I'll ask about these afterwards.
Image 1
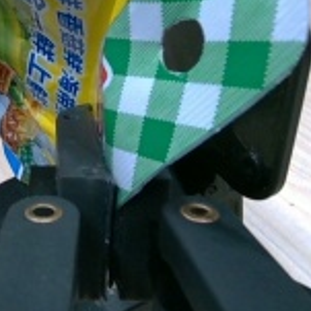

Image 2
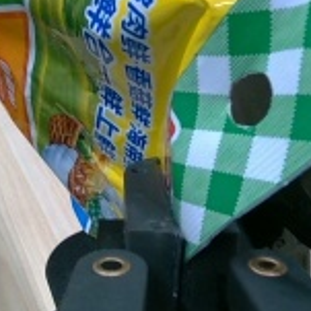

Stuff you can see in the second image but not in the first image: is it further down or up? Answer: up
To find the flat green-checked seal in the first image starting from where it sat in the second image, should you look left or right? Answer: left
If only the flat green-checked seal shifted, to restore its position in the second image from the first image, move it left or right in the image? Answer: right
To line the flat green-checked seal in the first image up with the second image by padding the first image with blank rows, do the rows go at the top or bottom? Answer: top
